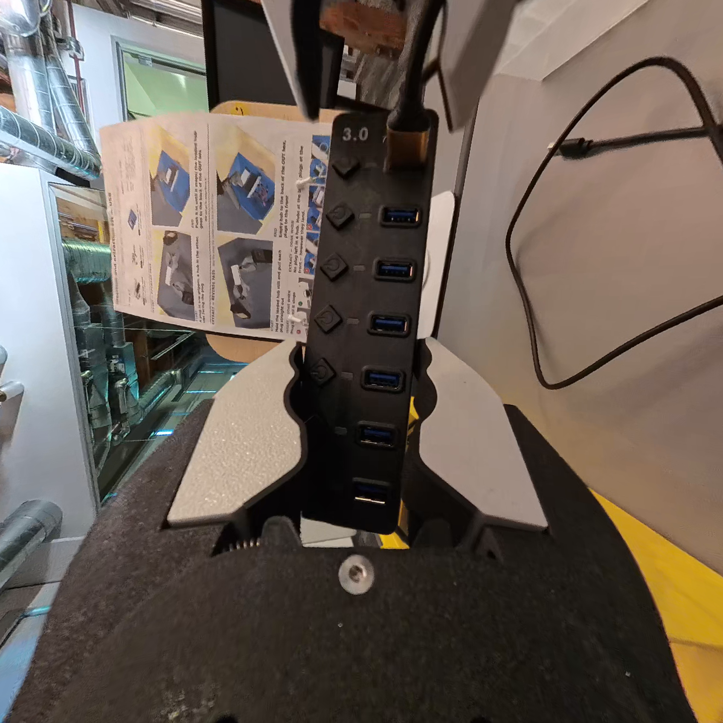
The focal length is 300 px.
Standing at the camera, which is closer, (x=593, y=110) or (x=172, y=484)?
(x=172, y=484)

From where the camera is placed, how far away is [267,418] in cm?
8.4

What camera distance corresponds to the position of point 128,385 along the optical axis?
3.93m

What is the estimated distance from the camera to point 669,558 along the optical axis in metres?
0.18

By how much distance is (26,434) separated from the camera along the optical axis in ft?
7.74

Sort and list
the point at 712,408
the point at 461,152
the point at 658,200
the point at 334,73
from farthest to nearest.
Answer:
the point at 334,73 → the point at 461,152 → the point at 658,200 → the point at 712,408

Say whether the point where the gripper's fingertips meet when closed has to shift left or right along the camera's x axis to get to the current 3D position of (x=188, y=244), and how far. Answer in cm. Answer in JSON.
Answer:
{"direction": "left", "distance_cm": 24.8}

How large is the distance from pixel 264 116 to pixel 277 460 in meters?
0.47

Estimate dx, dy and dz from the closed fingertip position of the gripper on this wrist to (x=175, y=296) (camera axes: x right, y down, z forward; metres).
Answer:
(-0.283, -0.091, 0.319)

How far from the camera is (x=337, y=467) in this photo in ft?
0.39

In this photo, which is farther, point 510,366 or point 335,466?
point 510,366

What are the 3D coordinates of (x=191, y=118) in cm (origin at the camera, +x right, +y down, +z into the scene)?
(-22.1, -31.5, 39.3)

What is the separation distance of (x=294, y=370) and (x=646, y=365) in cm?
24.5

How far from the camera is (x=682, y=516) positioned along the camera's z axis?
0.19 meters

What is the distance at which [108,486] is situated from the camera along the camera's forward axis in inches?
147.41

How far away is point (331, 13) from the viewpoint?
2155 mm

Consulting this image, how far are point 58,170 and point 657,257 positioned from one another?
3897mm

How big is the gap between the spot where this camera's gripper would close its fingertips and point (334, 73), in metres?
0.96

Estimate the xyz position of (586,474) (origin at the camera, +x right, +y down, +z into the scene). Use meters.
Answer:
(0.183, 0.092, 0.247)

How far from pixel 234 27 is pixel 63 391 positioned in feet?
9.20

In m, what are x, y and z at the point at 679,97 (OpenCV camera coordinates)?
(0.207, -0.171, 0.197)

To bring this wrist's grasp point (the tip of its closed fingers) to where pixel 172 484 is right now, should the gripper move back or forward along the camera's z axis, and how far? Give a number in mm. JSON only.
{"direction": "back", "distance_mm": 78}

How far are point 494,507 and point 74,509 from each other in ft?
12.36

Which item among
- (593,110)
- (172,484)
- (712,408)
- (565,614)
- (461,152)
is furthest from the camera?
(461,152)

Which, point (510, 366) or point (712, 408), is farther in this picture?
point (510, 366)

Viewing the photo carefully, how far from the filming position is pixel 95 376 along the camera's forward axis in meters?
3.12

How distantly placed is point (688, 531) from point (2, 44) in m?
4.48
